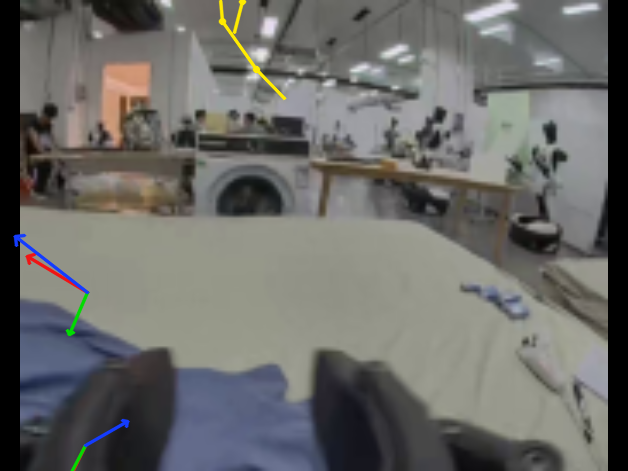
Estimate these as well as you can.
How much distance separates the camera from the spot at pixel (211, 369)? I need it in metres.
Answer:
roughly 0.337 m
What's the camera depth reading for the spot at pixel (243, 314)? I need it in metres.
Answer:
roughly 0.474 m
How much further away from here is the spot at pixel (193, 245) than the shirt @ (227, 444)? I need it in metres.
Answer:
roughly 0.469 m
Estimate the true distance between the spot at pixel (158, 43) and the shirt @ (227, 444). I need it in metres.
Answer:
roughly 6.873 m
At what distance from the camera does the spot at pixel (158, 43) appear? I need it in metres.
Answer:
roughly 4.779 m
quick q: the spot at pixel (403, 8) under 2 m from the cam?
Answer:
no
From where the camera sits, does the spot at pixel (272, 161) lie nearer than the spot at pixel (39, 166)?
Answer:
yes
